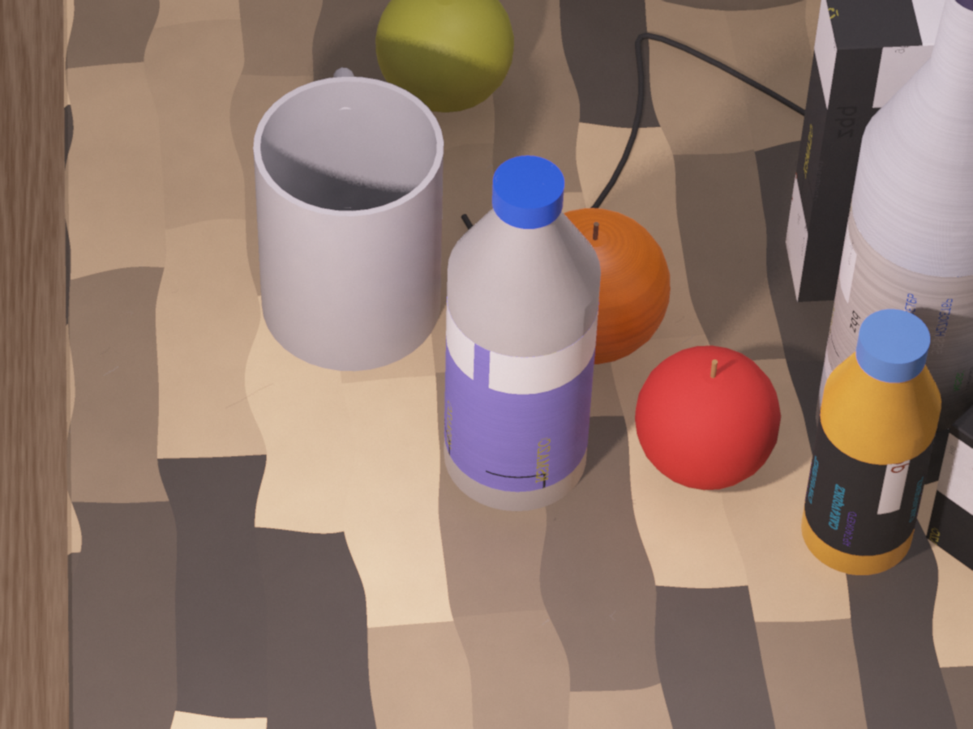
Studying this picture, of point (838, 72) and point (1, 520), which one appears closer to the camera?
point (838, 72)

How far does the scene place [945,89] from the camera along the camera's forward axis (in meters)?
1.281

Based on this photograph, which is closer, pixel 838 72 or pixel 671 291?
pixel 838 72

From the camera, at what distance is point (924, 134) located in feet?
4.244

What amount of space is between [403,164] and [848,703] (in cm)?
33.3

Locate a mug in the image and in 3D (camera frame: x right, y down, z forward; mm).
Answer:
(344, 259), at (-65, -48, 1423)

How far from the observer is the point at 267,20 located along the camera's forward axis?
1.631m

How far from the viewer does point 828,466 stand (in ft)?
4.505

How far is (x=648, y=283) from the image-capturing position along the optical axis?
1451 millimetres

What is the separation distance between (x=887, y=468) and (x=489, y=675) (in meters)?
0.197

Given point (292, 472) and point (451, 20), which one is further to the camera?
point (451, 20)

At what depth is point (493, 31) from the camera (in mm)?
1554

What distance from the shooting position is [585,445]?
56.52 inches

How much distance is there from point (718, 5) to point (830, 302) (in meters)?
0.201

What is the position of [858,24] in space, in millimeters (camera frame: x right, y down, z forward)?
(165, -151, 1392)

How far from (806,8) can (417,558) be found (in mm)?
409

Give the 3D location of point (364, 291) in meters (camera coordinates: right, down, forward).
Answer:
(-0.056, -0.034, 1.441)

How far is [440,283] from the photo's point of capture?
4.906ft
